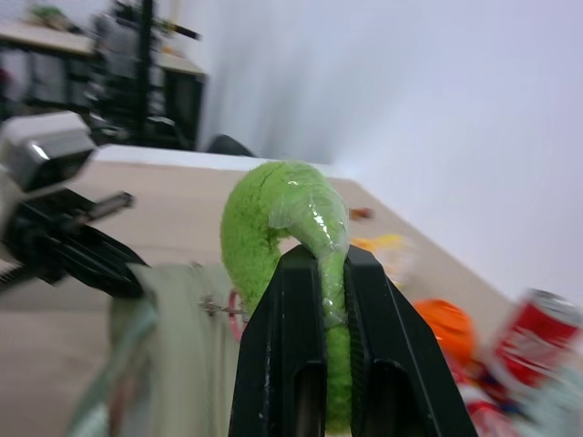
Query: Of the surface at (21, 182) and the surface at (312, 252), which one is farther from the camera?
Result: surface at (21, 182)
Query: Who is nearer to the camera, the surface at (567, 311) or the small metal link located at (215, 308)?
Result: small metal link located at (215, 308)
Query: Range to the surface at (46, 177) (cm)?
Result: 21.3
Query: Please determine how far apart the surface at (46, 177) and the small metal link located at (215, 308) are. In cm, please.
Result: 12.9
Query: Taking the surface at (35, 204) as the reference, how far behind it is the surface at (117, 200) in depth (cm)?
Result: 4.2
